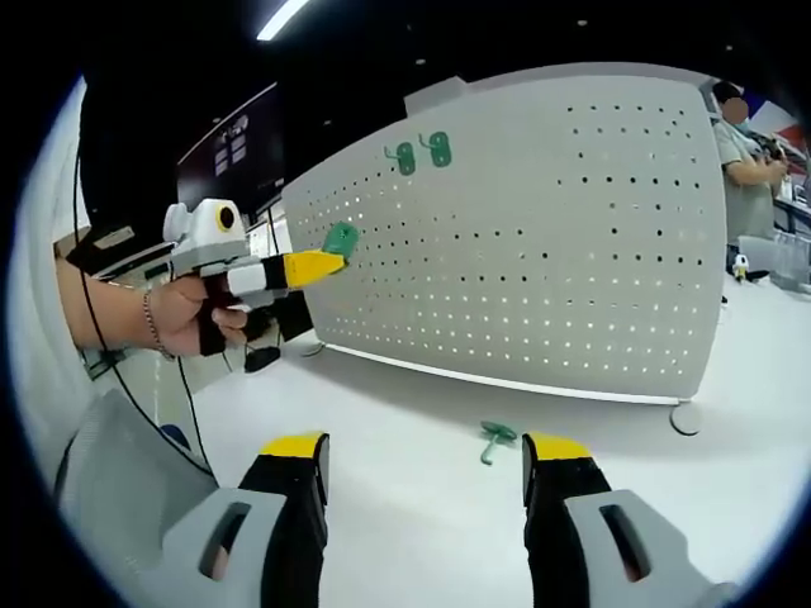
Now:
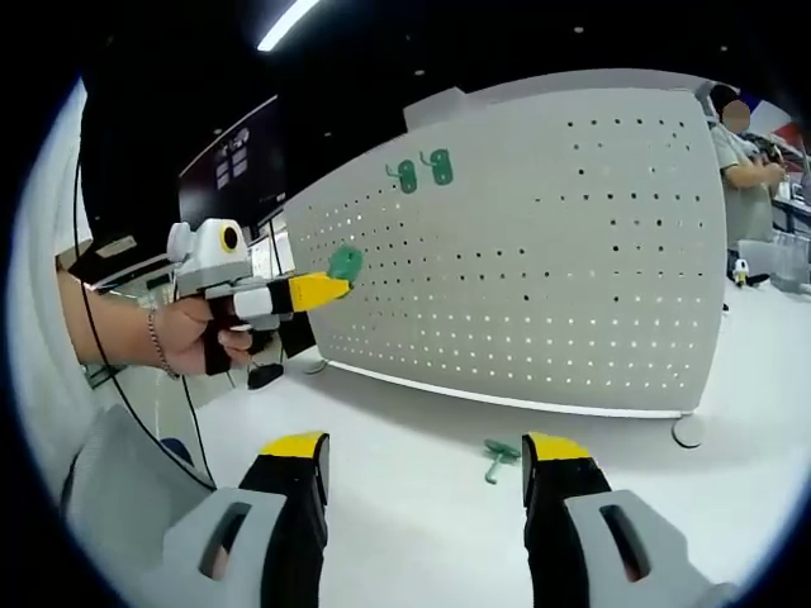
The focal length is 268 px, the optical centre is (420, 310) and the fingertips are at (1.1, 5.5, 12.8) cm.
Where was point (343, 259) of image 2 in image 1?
[338, 235]
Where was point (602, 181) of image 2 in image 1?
[601, 165]
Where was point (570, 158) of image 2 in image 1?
[569, 143]
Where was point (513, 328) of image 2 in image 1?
[511, 309]
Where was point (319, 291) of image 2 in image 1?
[314, 267]
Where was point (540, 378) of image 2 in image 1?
[537, 359]
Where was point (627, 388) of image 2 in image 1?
[625, 372]
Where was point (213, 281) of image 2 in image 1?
[208, 260]
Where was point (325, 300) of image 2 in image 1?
[319, 276]
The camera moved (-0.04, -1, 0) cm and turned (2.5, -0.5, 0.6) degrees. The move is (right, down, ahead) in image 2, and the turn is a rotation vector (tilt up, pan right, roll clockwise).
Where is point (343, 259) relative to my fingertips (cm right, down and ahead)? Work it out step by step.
Same point in image 1: (338, 235)
Lens distortion: too large to triangulate
Estimated depth ≈ 21.0 cm
Right of the camera ≈ -6.3 cm
Down from the camera ≈ -4.2 cm
Offset = (right, down, depth) - fingertips = (-6.3, -4.2, 21.0) - (1.1, 5.5, 12.8) = (-7.4, -9.7, 8.2) cm
Between the fingers? no
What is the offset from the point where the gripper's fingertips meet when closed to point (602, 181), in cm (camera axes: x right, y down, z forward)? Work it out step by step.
Same point in image 1: (601, 165)
Lens distortion: too large to triangulate
Estimated depth ≈ 19.4 cm
Right of the camera ≈ 17.7 cm
Down from the camera ≈ -12.5 cm
Offset = (right, down, depth) - fingertips = (17.7, -12.5, 19.4) - (1.1, 5.5, 12.8) = (16.6, -18.0, 6.6) cm
Between the fingers? no
